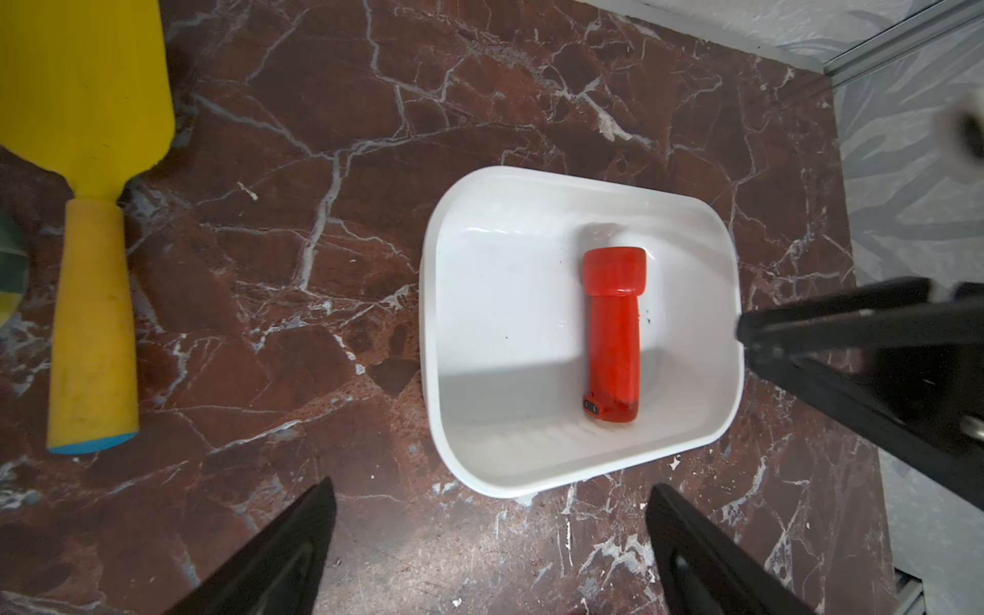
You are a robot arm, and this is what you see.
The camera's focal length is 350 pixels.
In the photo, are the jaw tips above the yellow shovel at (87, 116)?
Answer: no
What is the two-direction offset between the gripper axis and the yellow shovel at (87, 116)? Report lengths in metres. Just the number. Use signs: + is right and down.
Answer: -0.184, -0.090
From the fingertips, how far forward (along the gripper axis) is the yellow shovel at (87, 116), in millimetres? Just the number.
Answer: 114
